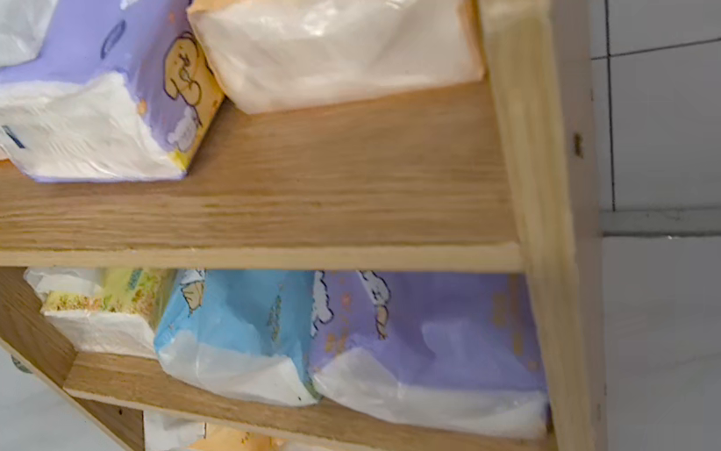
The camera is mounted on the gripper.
How far is the surface at (48, 418) to the surface at (404, 73)? -> 0.579 metres
Any idea how far the surface at (450, 125) is from the surface at (295, 379)? -> 0.155 metres
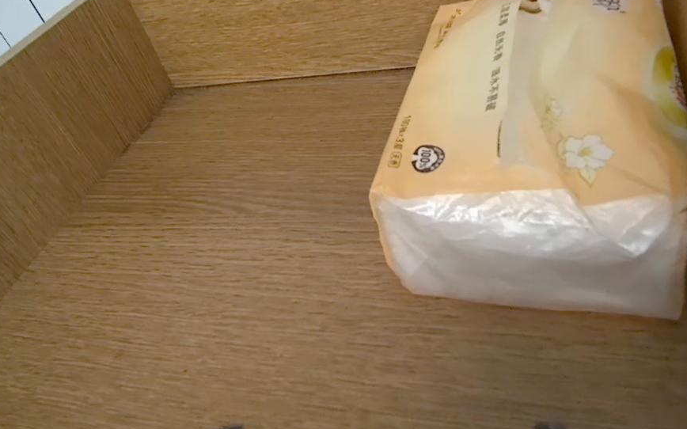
How far is the surface at (5, 315) to the surface at (20, 266)? -> 0.026 metres
Any idea how far the surface at (403, 321) is from the surface at (669, 305)? -> 0.089 metres
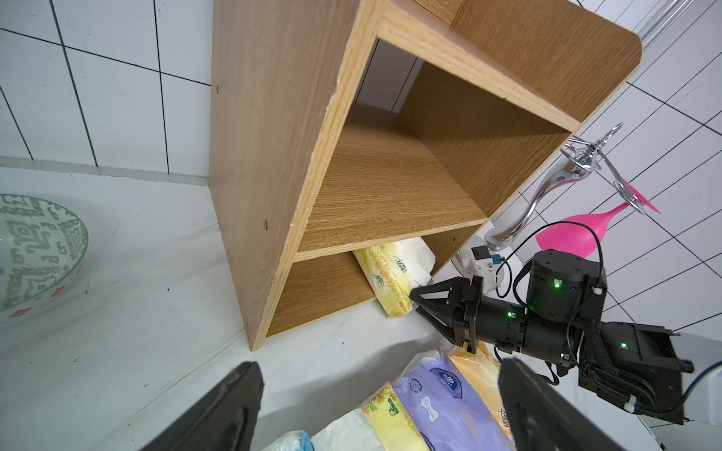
How far is the surface at (175, 255) to the surface at (545, 33)? -> 0.518 metres
Any idea how far the surface at (164, 91) is from the surface at (580, 16)? -> 0.503 metres
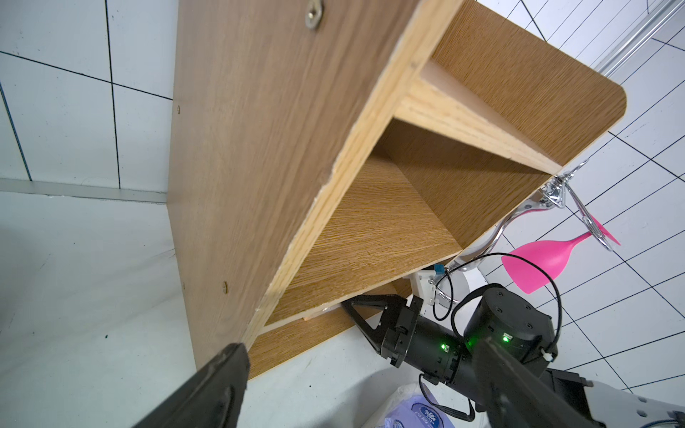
How far is the surface at (603, 111) to the surface at (139, 133)? -> 0.533 metres
Any idea how far the surface at (401, 398) is from the surface at (204, 239)? -> 0.291 metres
